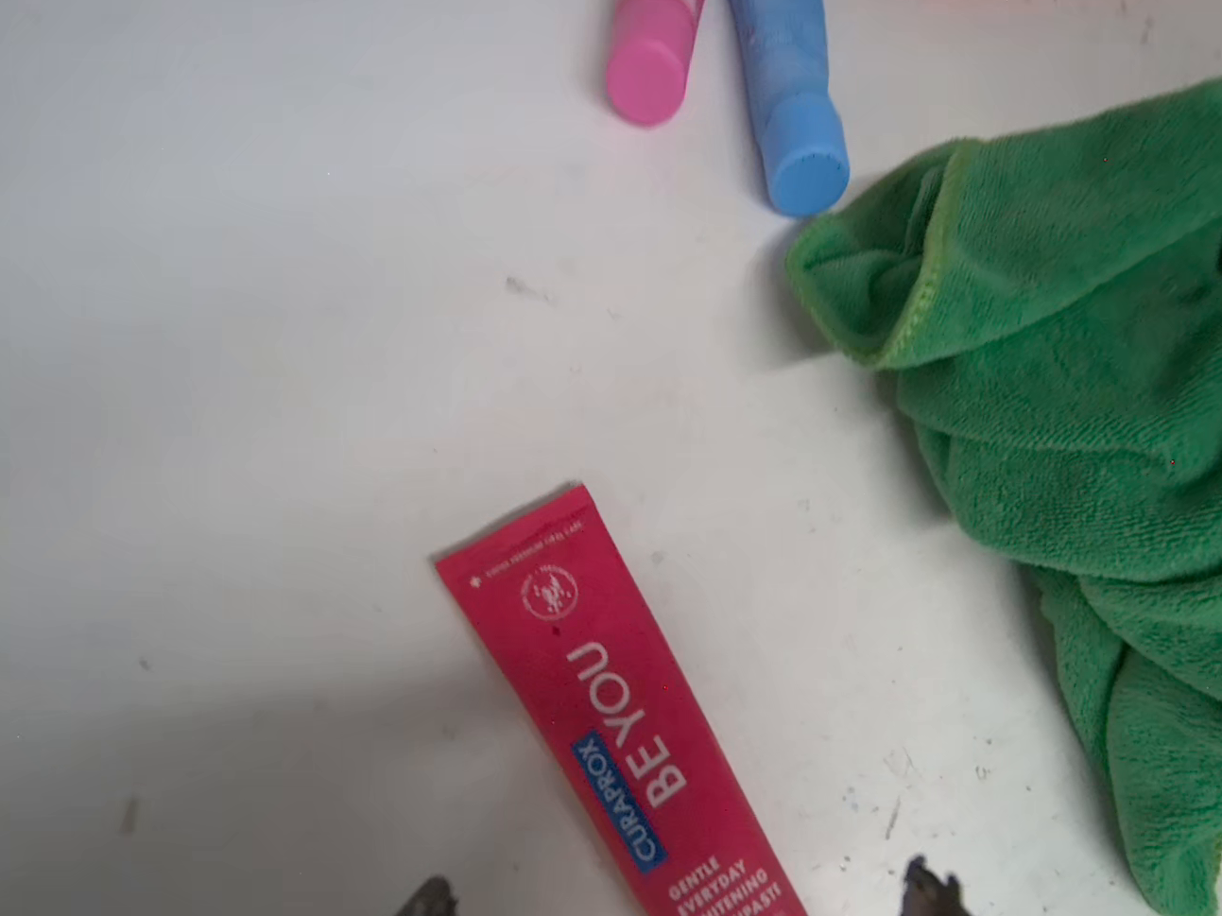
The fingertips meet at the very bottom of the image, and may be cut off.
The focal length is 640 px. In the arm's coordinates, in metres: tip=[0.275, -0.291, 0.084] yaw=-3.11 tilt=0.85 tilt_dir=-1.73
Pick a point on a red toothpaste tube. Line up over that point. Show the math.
Red toothpaste tube: at (631, 771)
Spot straight below the gripper: (621, 863)
Offset right in the picture ~ 0.002 m
Offset up in the picture ~ 0.019 m
Picture right, in the arm's axes = (cos(yaw), sin(yaw)) = (cos(-3.11), sin(-3.11)) = (-1.000, -0.032)
Picture up, in the arm's axes = (-sin(yaw), cos(yaw)) = (0.032, -1.000)
Move = offset right * picture right + offset up * picture up = 0.002 * (-1.000, -0.032) + 0.019 * (0.032, -1.000) = (-0.001, -0.019) m
Goal = tip + move = (0.275, -0.291) + (-0.001, -0.019) = (0.274, -0.310) m
Length of the move = sqrt((-0.001)**2 + (-0.019)**2) = 0.019 m
Already lined up (within 0.02 m)? 0.019 < 0.02, so yes
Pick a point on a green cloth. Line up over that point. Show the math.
Green cloth: at (1143, 476)
Spot straight below the gripper: (621, 863)
Offset right in the picture ~ 0.114 m
Offset up in the picture ~ 0.079 m
Picture right, in the arm's axes = (cos(yaw), sin(yaw)) = (cos(-3.11), sin(-3.11)) = (-1.000, -0.032)
Picture up, in the arm's axes = (-sin(yaw), cos(yaw)) = (0.032, -1.000)
Move = offset right * picture right + offset up * picture up = 0.114 * (-1.000, -0.032) + 0.079 * (0.032, -1.000) = (-0.111, -0.083) m
Goal = tip + move = (0.275, -0.291) + (-0.111, -0.083) = (0.164, -0.374) m
Length of the move = sqrt((-0.111)**2 + (-0.083)**2) = 0.139 m
Already lined up (within 0.02 m)? 0.139 >= 0.02, so no
